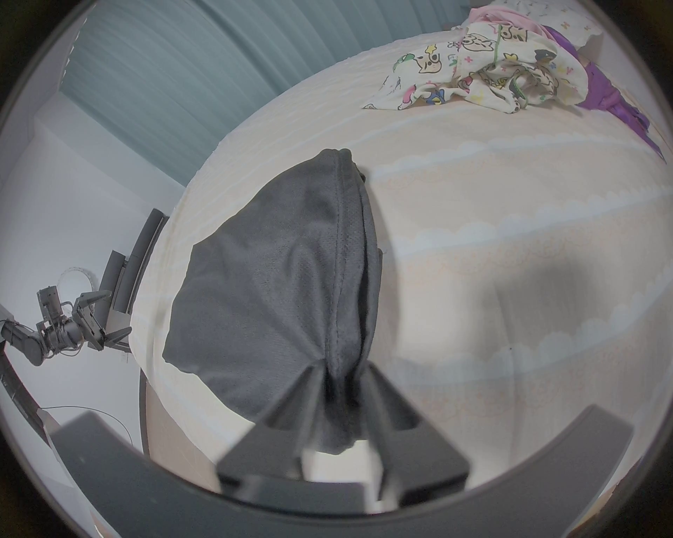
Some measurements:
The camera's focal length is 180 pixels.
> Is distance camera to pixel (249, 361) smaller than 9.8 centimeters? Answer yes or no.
No.
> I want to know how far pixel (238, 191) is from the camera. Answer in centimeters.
29.8
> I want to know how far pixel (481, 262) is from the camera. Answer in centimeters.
8.6
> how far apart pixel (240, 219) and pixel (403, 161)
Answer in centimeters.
22.1
